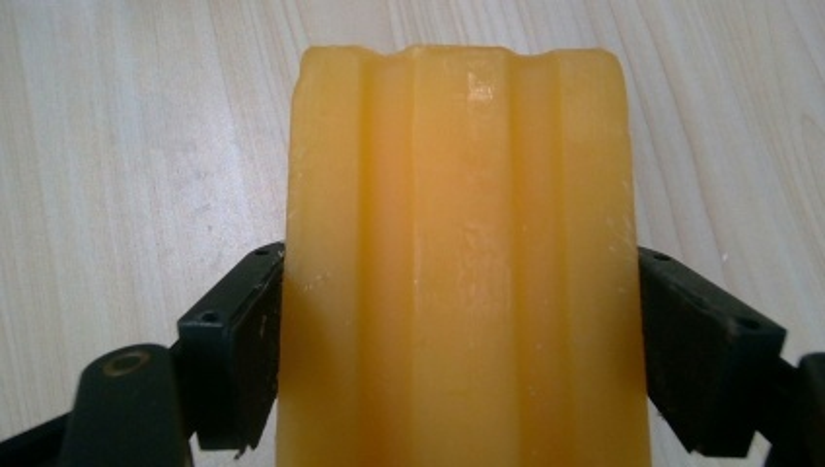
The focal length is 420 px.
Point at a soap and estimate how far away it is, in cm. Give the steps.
Pixel: (462, 360)
Opposite edges: (286, 256), (637, 256)
Size in pixels = 637 - 286 = 351 px
Real size ~ 6.4 cm
Distance from the camera = focal length * real size / size in pixels = 420 * 6.4 / 351 = 7.7 cm
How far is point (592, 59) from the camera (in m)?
0.08
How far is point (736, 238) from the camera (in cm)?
17.2
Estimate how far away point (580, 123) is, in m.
0.08
